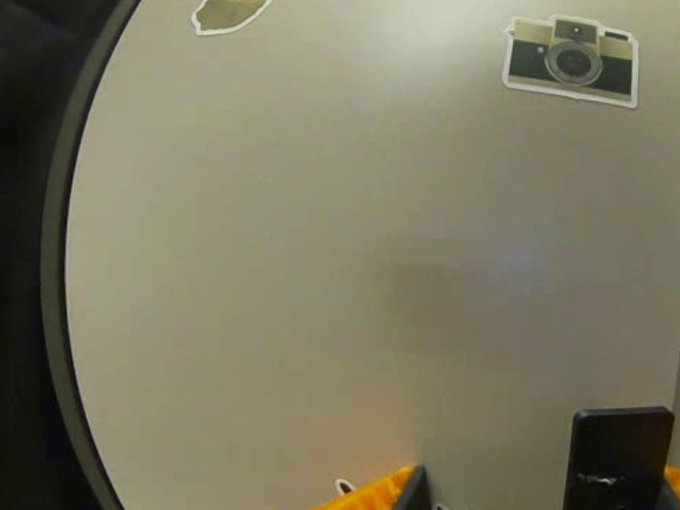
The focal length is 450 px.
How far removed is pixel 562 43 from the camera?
142 millimetres

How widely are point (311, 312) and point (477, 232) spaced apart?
0.066m

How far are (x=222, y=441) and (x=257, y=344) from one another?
51 millimetres

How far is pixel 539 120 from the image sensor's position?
14.2 cm

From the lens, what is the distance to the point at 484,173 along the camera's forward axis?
0.145 meters

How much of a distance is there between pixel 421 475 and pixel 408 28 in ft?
0.626

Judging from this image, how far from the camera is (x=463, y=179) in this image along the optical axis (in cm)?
14.7

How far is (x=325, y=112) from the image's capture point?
0.530 ft

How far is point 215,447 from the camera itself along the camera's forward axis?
6.56 inches

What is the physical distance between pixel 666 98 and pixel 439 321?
0.435ft

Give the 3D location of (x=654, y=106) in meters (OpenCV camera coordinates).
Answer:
(0.113, -0.069, 0.130)

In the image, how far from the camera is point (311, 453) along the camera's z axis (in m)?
0.155

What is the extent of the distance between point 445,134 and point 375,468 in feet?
0.459

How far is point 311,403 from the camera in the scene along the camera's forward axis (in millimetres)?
156

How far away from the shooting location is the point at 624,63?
0.135 metres

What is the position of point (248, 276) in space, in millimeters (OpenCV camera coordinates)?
(-35, 8, 164)

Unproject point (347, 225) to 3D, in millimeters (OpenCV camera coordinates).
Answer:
(2, -12, 156)

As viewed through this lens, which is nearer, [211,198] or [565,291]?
[565,291]

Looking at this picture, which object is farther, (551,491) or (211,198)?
(211,198)

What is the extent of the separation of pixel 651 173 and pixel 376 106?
0.347ft
